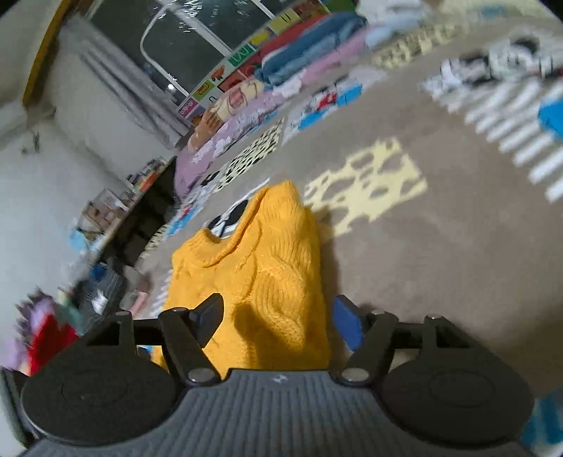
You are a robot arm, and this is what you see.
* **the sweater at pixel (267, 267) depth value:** 0.6 feet.
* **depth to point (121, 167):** 6.7 feet.
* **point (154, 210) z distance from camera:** 7.4 feet.
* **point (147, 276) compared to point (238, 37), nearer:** Point (147, 276).
